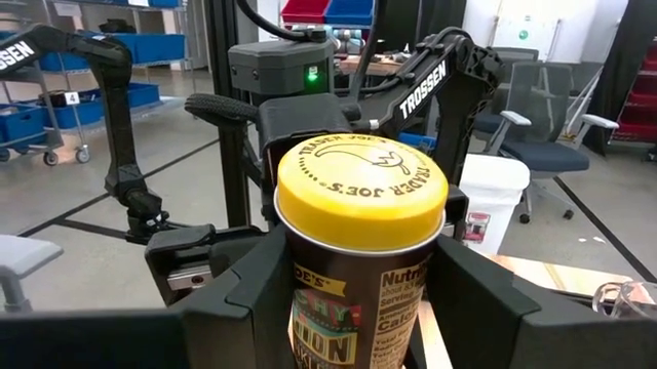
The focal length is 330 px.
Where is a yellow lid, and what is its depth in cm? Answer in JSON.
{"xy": [363, 188], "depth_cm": 8.1}
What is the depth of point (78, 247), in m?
1.974
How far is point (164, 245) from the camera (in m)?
0.167
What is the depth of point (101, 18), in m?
4.177
